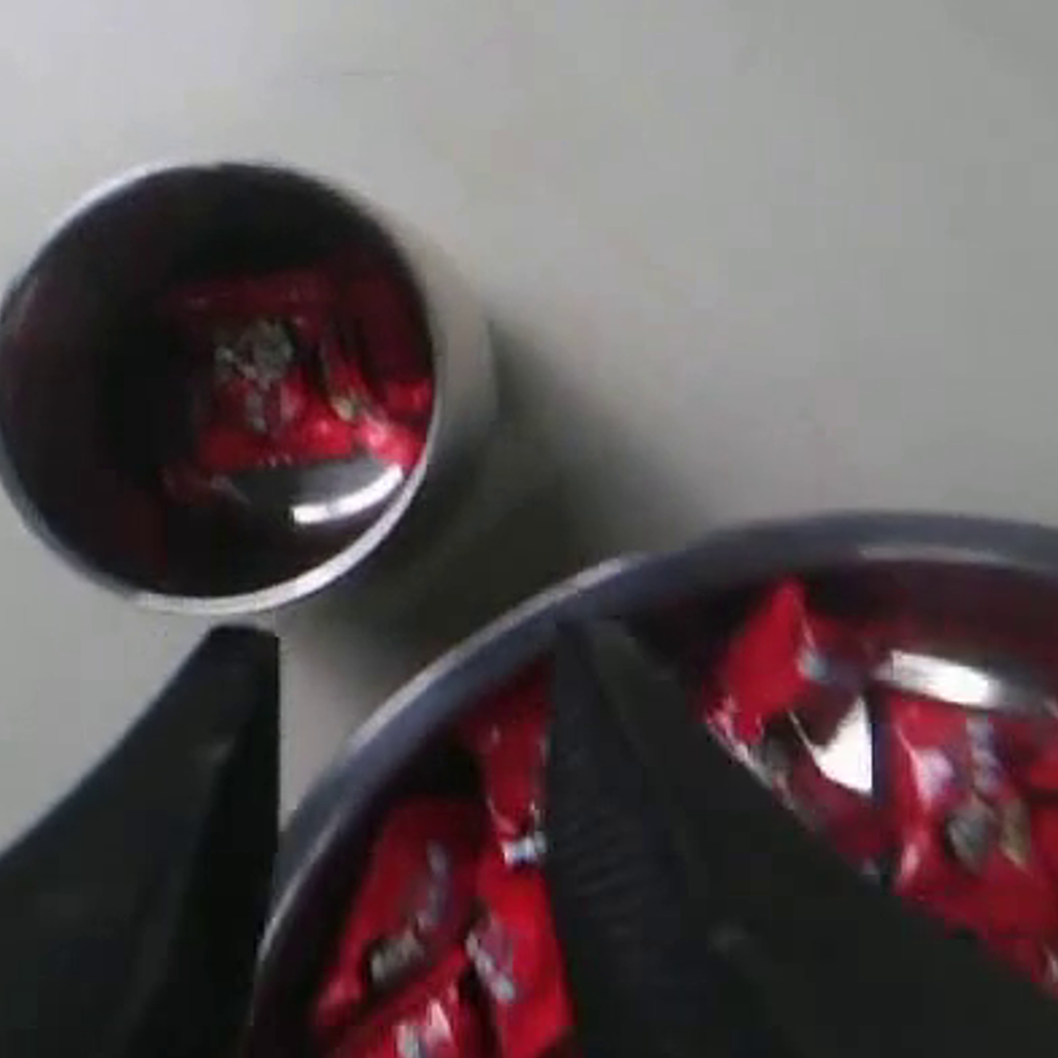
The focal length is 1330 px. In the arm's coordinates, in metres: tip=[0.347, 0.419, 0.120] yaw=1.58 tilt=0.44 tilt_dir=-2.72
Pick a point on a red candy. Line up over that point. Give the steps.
Red candy: pixel (411, 913)
Where the gripper would land: (536, 567)
Offset right in the image ≈ -0.018 m
Offset up in the image ≈ -0.056 m
Image right, in the arm's axes = (cos(yaw), sin(yaw)) = (cos(1.58), sin(1.58)) = (-0.009, 1.000)
Image up, in the arm's axes = (-sin(yaw), cos(yaw)) = (-1.000, -0.009)
Move = offset right · image right + offset up · image up = -0.018 · (-0.009, 1.000) + (-0.056) · (-1.000, -0.009) = (0.056, -0.017) m
Target = tip + move = (0.347, 0.419) + (0.056, -0.017) = (0.403, 0.402) m
Distance to move = √(0.056² + (-0.017)²) = 0.059 m
Lined up to begin with (within 0.02 m)? 0.059 ≥ 0.02, so no
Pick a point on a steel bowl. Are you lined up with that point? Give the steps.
Steel bowl: pixel (87, 395)
Where the gripper would land: (536, 567)
Offset right in the image ≈ -0.065 m
Offset up in the image ≈ 0.031 m
Image right, in the arm's axes = (cos(yaw), sin(yaw)) = (cos(1.58), sin(1.58)) = (-0.009, 1.000)
Image up, in the arm's axes = (-sin(yaw), cos(yaw)) = (-1.000, -0.009)
Move = offset right · image right + offset up · image up = -0.065 · (-0.009, 1.000) + 0.031 · (-1.000, -0.009) = (-0.030, -0.065) m
Target = tip + move = (0.347, 0.419) + (-0.030, -0.065) = (0.317, 0.354) m
Distance to move = √((-0.030)² + (-0.065)²) = 0.072 m
Lined up (within 0.02 m)? 0.072 ≥ 0.02, so no
